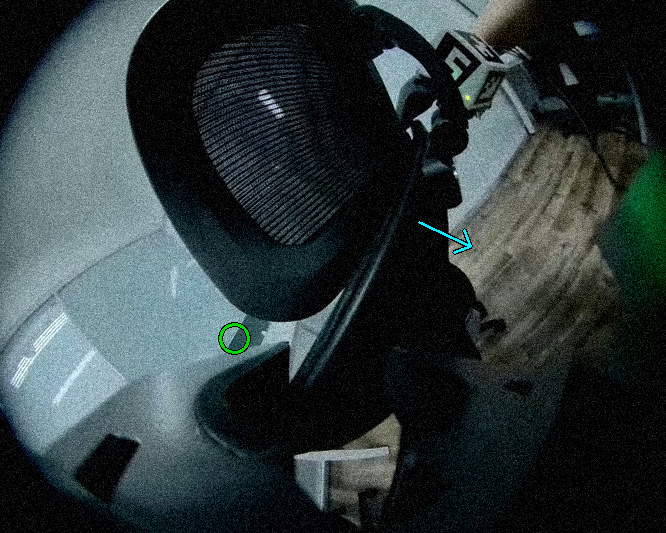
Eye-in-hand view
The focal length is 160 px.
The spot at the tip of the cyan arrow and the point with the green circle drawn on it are 200 centimeters apart.
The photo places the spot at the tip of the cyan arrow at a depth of 96 centimeters.
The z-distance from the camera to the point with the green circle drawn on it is 110 centimeters.
